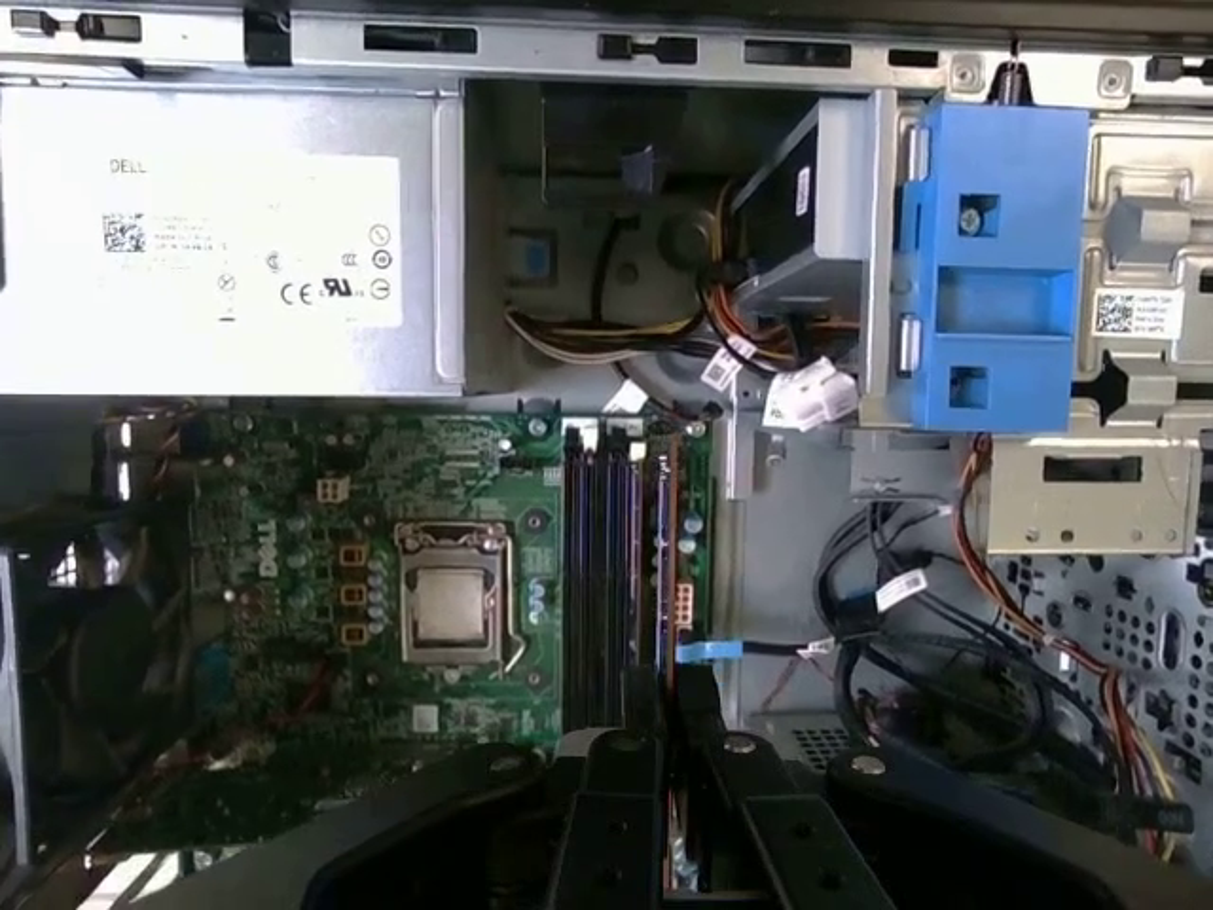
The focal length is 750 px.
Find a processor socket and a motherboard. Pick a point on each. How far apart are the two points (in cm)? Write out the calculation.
Processor socket: at (457, 586), depth ≈ 34.2 cm
Motherboard: at (419, 582), depth ≈ 34.0 cm
Offset across the image ≈ 1.7 cm
Depth offset = 34.2 − 34.0 = 0.2 cm
Straight-line distance = √(offset across the image² + depth offset²) = √(1.7² + 0.2²) = 1.7 cm
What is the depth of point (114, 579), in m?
0.245
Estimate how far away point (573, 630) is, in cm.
34.5
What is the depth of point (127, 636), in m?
0.253
